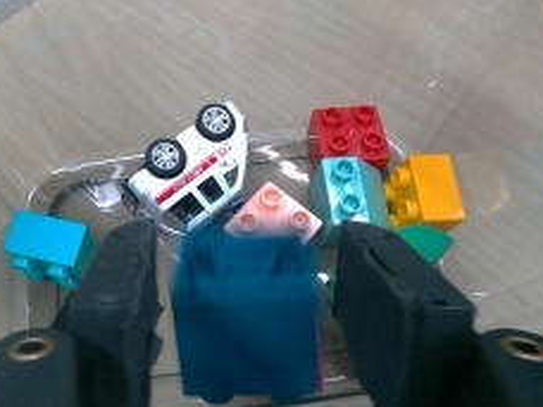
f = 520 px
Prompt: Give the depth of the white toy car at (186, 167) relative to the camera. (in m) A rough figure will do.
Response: It's 0.21 metres away.

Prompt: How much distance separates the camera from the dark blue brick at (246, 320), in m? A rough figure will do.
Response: Around 0.09 metres.

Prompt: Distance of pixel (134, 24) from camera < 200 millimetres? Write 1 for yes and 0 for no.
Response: 0

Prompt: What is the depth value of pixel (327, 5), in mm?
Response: Close to 323 millimetres.

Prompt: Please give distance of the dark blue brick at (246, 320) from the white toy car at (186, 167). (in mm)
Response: It's about 133 millimetres.

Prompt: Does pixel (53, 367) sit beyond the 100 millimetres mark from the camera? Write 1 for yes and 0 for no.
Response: 0

